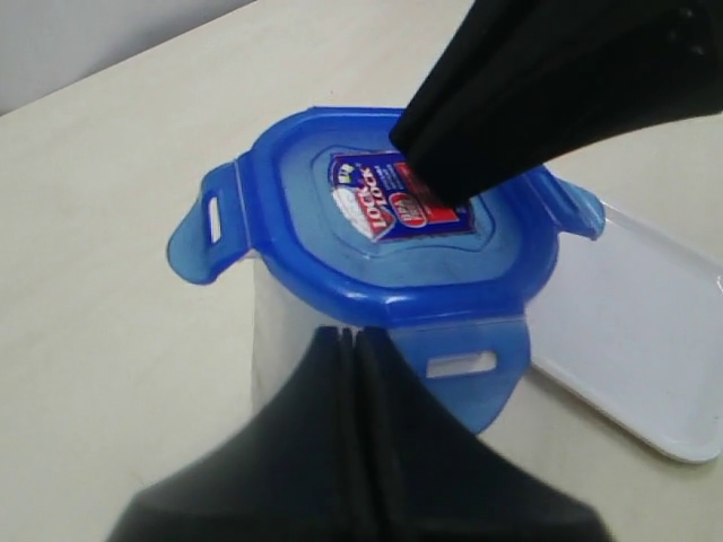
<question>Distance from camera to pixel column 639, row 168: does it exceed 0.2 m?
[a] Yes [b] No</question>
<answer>a</answer>
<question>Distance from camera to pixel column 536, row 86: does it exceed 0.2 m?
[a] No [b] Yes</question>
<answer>a</answer>
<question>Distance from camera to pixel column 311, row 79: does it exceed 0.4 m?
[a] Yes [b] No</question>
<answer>a</answer>
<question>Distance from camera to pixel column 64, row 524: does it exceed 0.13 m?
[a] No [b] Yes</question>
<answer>b</answer>
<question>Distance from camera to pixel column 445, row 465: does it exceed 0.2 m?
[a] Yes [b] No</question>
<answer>b</answer>
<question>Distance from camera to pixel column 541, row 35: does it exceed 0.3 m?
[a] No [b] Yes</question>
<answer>a</answer>
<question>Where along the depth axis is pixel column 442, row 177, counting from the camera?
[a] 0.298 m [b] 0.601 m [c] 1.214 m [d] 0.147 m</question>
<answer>d</answer>
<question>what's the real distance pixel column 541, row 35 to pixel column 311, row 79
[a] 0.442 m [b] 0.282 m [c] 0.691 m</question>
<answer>a</answer>
